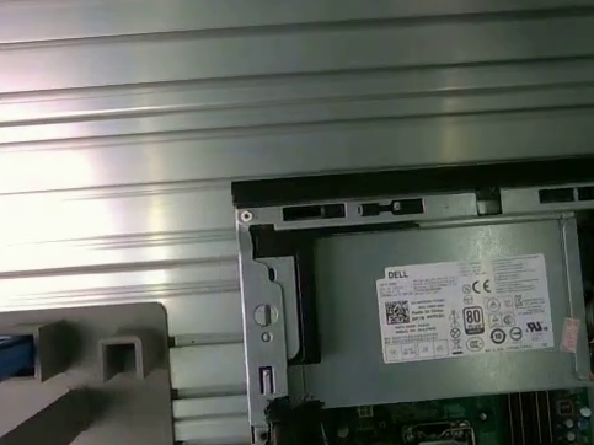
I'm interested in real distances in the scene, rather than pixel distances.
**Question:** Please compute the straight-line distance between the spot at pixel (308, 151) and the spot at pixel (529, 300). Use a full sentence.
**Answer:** In the real scene, the spot at pixel (308, 151) and the spot at pixel (529, 300) are separated by 20.7 centimetres, point to point.

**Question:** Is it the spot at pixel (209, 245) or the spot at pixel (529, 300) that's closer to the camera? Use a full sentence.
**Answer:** Looking at the spot at pixel (209, 245) and the spot at pixel (529, 300), what sits nearer the lens is the spot at pixel (529, 300).

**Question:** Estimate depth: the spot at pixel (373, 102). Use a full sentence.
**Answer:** Relative to the camera, the spot at pixel (373, 102) sits at a depth of 39.1 centimetres.

